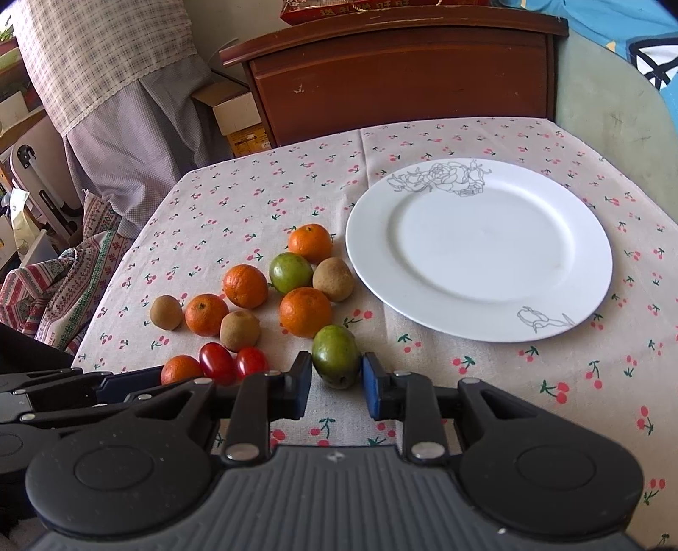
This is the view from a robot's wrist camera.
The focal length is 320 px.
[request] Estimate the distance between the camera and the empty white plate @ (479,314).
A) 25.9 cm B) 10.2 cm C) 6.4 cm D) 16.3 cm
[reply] D
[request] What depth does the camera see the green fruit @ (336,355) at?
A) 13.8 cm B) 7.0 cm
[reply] A
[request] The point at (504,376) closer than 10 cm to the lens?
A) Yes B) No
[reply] B
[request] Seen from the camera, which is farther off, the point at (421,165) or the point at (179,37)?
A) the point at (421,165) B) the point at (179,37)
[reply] B
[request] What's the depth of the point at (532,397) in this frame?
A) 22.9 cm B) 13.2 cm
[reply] B
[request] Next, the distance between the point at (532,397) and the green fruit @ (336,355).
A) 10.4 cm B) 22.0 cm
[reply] A
